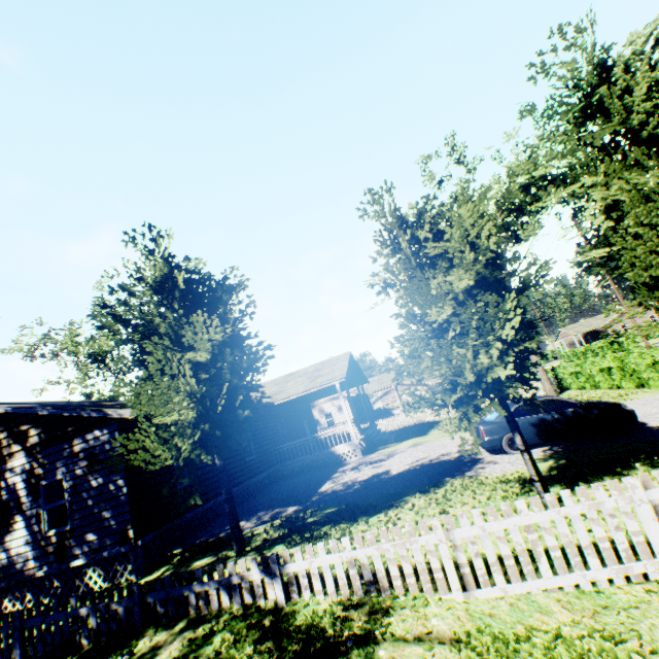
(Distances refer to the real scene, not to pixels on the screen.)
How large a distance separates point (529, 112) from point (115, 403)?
1160 inches

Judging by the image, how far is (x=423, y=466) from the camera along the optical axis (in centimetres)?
1229

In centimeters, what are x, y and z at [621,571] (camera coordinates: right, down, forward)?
(388, 322, 438)

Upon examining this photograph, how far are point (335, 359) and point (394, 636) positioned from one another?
19029 mm

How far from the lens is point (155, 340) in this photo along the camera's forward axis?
7258 millimetres

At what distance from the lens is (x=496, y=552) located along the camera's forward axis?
5.47 meters

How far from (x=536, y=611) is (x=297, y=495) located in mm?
9412

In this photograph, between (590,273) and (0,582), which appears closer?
(590,273)

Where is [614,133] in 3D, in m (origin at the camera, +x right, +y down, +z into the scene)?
(6.69, -4.61, 7.74)

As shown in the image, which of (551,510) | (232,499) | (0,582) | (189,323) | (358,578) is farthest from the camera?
(0,582)

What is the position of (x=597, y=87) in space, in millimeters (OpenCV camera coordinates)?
(5730, -5180, 7039)

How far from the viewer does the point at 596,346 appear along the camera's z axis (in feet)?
169

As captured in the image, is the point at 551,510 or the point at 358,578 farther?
the point at 358,578

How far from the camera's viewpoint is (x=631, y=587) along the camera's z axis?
431 centimetres

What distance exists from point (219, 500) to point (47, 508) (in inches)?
217

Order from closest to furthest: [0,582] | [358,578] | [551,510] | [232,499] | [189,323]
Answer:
[551,510], [358,578], [232,499], [189,323], [0,582]

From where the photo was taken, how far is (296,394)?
1870 centimetres

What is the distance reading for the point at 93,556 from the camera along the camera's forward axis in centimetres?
936

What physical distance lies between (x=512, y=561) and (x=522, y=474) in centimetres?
468

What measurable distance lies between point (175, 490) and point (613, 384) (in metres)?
26.1

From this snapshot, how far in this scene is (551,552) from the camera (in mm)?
4621

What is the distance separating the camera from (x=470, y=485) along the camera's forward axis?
852cm

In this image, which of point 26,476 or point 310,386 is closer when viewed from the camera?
point 26,476
